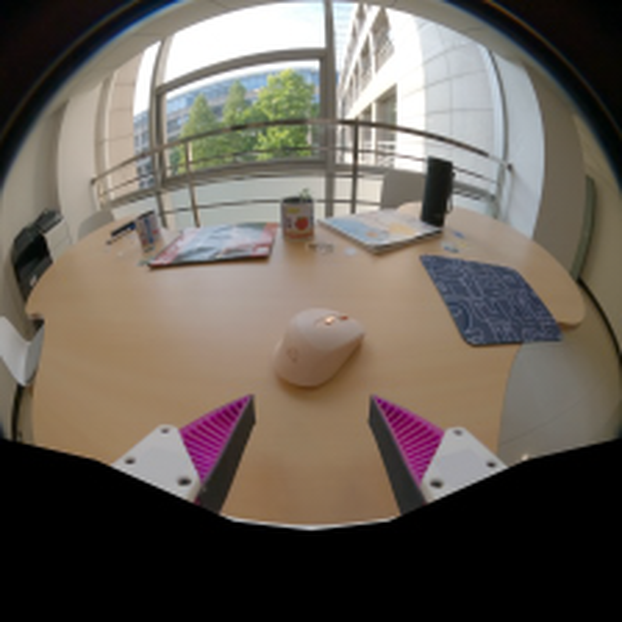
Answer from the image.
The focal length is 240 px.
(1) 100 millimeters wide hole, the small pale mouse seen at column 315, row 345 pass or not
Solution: Yes.
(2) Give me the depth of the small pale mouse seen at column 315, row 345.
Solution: 238 millimeters.
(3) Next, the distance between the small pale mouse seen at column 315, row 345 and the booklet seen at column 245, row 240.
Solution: 358 millimeters.
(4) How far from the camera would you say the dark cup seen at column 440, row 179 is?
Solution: 543 millimeters.
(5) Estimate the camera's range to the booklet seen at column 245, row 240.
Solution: 505 millimeters.
